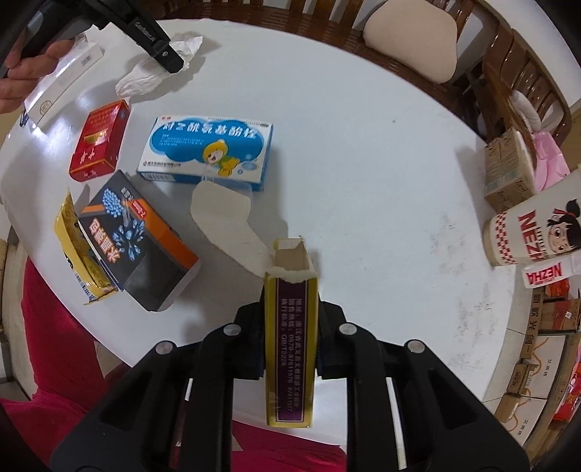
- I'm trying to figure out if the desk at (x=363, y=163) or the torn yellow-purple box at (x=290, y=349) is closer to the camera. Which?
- the torn yellow-purple box
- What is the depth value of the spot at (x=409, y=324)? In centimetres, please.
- 17.4 cm
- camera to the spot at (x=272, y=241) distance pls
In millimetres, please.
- 175 mm
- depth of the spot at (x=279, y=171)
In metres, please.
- 0.190 m
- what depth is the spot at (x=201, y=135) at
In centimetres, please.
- 16.4 cm
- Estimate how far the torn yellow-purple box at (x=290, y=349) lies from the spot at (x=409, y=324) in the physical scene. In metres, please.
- 0.155 m
